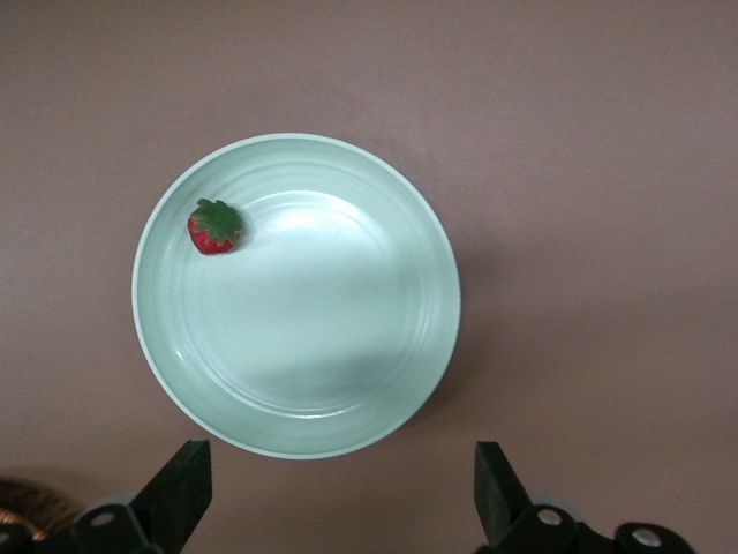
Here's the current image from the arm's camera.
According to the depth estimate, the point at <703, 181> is 274 millimetres from the camera.
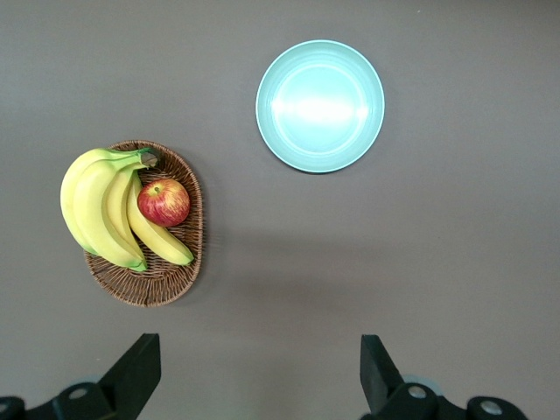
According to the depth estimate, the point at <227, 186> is 572 millimetres from the camera.
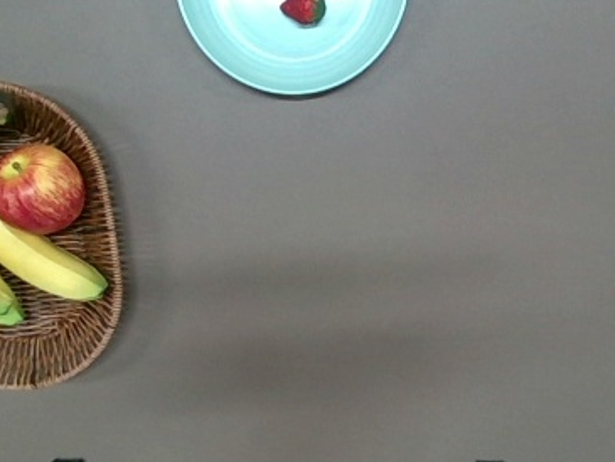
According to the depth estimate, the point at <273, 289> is 623 millimetres from the camera.
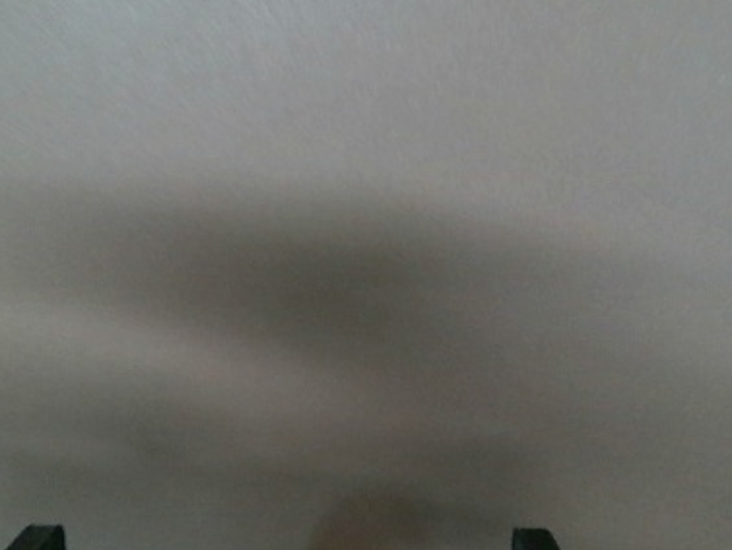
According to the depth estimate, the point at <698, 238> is 220 millimetres from the camera.
